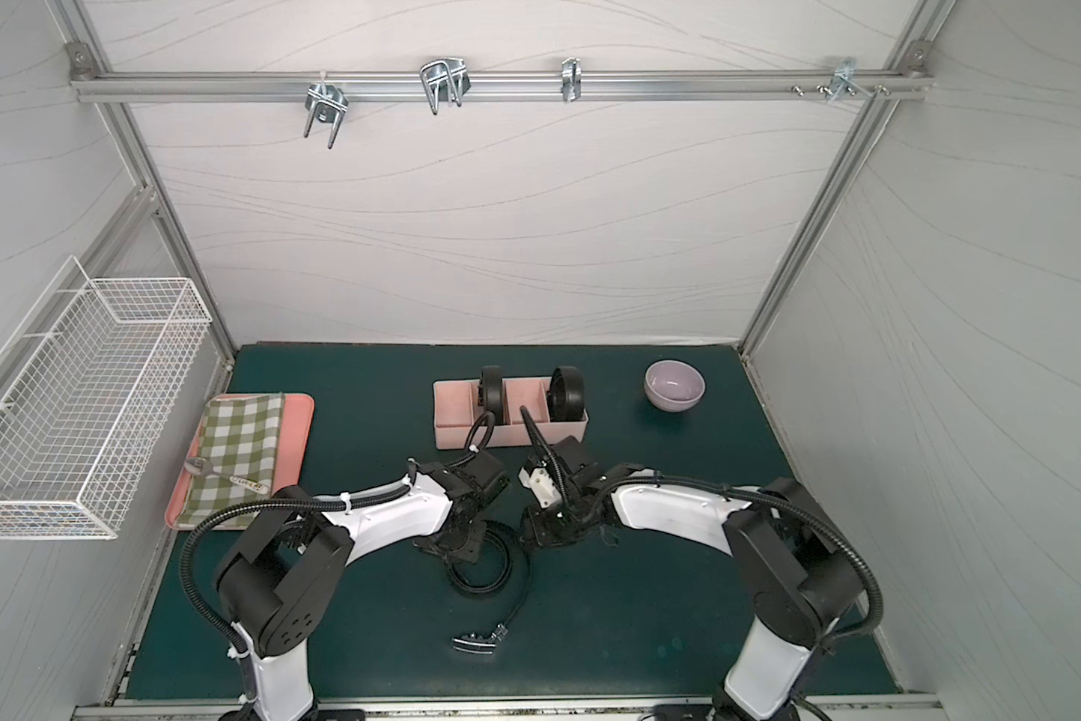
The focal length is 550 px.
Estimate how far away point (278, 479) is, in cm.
101.8
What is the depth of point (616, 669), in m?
0.821
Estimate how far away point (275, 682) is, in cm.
55.5
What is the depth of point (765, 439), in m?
1.099
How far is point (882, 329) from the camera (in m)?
0.882
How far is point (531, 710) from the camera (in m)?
0.784
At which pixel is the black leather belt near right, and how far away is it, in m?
(489, 394), 0.985 m
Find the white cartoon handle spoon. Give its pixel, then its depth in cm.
(198, 466), 100.1 cm
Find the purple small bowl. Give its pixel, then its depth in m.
(670, 385), 1.138 m
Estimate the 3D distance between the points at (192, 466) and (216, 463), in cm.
4.2
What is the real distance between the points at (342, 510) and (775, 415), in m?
1.020
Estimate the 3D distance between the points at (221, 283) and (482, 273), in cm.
53.6
